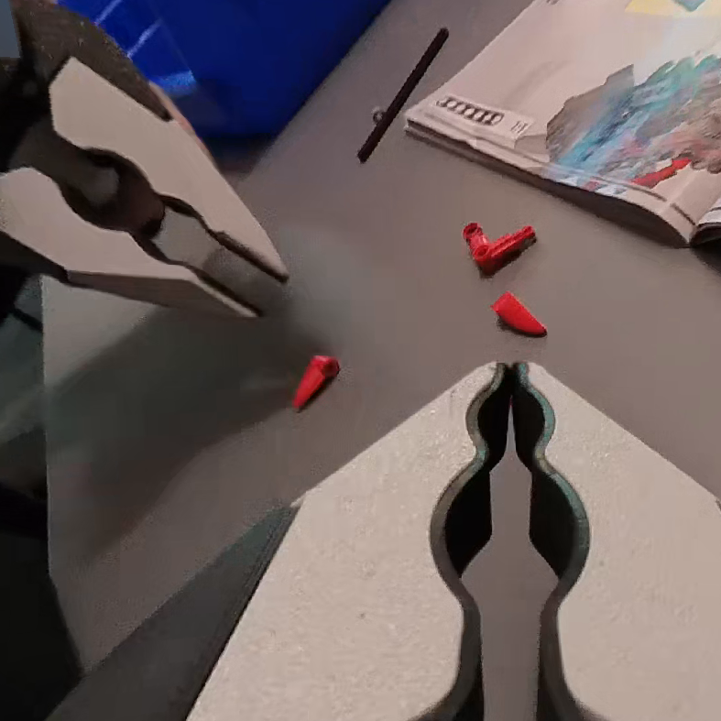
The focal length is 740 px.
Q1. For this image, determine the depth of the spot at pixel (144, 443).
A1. ~35.4cm.

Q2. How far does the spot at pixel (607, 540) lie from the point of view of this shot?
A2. ~8.4cm.

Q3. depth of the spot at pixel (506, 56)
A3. ~35.5cm.

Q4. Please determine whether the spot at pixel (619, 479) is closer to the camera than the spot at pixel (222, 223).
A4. Yes.

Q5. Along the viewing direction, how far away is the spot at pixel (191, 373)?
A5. ~36.6cm.

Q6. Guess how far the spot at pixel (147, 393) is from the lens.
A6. ~38.3cm.

